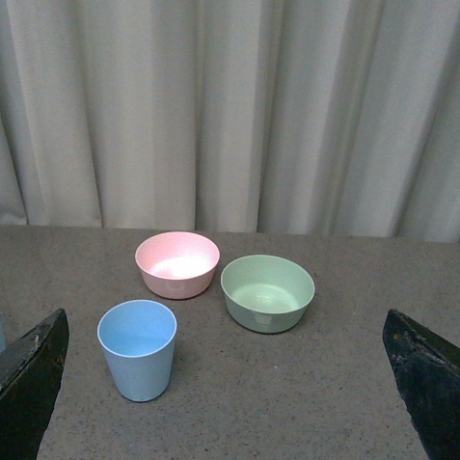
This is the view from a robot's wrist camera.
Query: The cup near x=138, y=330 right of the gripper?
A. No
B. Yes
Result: A
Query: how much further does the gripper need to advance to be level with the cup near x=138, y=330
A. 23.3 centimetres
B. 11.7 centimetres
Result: A
